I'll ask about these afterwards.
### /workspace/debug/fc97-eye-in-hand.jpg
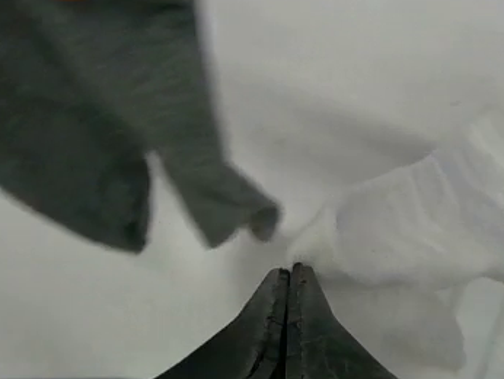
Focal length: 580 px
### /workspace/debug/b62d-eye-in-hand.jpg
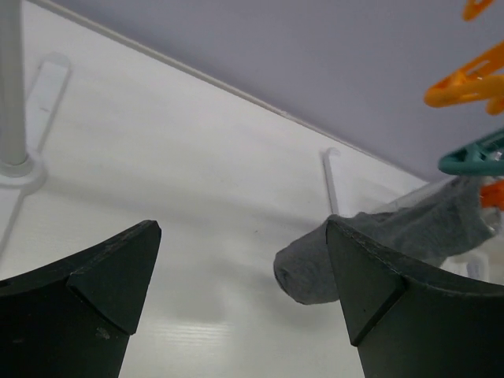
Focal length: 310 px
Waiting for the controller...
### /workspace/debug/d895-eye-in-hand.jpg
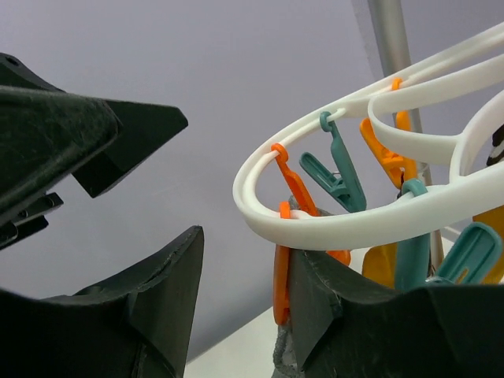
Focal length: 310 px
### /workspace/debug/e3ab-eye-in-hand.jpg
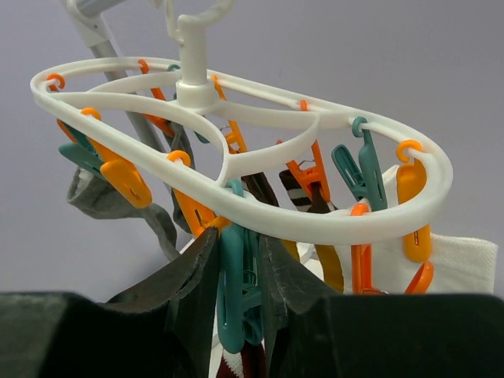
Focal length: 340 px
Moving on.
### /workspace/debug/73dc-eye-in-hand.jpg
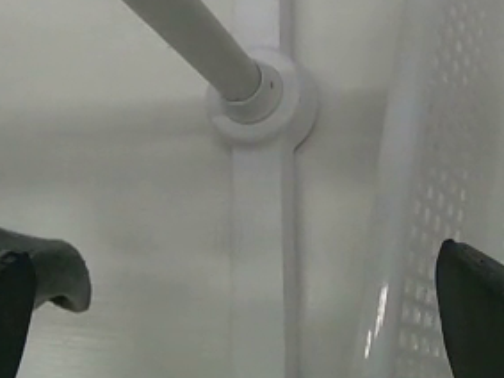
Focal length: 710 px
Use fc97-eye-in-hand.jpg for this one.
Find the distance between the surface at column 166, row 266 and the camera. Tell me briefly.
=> I'd say 48.5 cm.
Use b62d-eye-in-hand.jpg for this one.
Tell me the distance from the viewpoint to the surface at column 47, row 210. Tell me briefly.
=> 36.6 cm from the camera.
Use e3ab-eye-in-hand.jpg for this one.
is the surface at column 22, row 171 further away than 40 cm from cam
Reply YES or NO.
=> YES
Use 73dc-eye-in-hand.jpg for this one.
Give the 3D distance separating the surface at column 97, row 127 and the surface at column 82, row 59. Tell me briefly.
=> Approximately 5.0 cm.
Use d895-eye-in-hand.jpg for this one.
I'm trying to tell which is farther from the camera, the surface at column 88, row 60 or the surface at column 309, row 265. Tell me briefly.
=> The more distant is the surface at column 88, row 60.
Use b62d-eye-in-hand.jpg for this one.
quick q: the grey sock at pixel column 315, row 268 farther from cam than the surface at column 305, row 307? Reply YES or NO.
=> NO
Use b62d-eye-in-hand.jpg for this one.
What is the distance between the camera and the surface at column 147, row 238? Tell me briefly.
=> Roughly 13.6 cm.
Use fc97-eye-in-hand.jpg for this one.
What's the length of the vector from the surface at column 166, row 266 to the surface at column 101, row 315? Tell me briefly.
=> About 6.9 cm.
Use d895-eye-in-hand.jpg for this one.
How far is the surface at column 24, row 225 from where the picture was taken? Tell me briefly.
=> The surface at column 24, row 225 sits about 13.6 cm away.
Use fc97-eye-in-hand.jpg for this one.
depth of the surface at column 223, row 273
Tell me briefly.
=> Roughly 46.7 cm.
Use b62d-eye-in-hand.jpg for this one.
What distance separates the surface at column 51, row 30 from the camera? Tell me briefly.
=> About 47.1 cm from the camera.
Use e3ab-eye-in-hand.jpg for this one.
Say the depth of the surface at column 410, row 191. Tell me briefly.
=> Depth: 18.5 cm.
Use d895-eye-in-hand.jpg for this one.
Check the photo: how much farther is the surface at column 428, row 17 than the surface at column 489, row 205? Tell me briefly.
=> About 34.9 cm.
